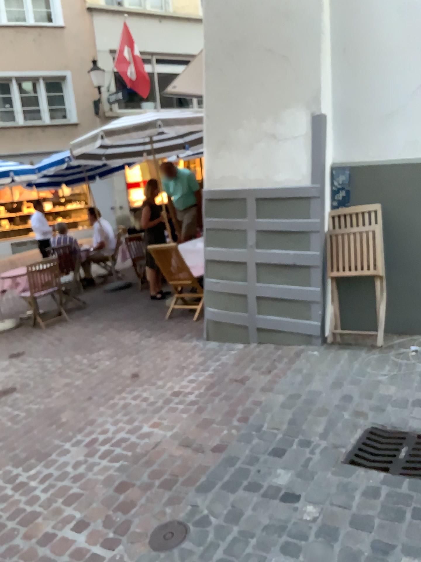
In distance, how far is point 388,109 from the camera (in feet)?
11.0

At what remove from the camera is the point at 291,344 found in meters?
3.93

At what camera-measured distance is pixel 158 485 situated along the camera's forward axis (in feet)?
7.82

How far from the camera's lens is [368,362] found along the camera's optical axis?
3.29 metres

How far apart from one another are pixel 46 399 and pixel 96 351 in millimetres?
997

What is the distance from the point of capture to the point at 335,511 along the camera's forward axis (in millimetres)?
1959

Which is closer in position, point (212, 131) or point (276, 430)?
point (276, 430)

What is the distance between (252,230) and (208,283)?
2.22ft

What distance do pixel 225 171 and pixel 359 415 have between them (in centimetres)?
225

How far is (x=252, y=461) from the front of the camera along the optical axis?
7.92ft

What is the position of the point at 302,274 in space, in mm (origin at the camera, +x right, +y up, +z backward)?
(740, 3, -3758)

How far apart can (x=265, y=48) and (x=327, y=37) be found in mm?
466

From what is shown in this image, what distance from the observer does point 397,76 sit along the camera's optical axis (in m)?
3.27

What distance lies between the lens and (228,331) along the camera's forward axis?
4.30 meters

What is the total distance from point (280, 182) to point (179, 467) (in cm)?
226

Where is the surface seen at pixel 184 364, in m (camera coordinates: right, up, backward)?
(-0.21, -0.75, -3.94)

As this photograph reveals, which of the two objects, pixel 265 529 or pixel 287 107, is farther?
pixel 287 107

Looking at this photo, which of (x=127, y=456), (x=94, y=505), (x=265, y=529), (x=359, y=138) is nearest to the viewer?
(x=265, y=529)

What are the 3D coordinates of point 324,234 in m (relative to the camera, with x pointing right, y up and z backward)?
(0.88, 0.31, -3.63)

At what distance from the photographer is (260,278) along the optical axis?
399 centimetres

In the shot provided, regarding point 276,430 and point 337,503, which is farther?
point 276,430

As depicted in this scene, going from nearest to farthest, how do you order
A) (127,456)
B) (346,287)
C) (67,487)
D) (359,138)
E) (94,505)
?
1. (94,505)
2. (67,487)
3. (127,456)
4. (359,138)
5. (346,287)

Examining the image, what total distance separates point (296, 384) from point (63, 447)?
1.55 meters
